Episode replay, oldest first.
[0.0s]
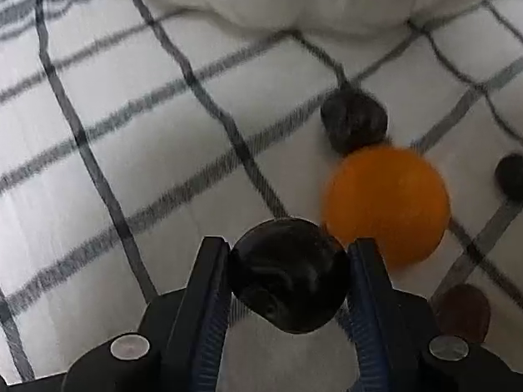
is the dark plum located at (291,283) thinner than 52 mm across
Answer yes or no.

yes

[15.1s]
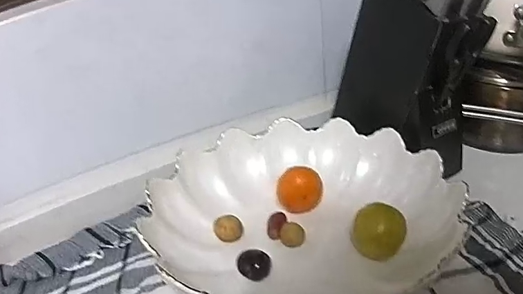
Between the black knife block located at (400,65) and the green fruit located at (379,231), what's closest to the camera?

the green fruit

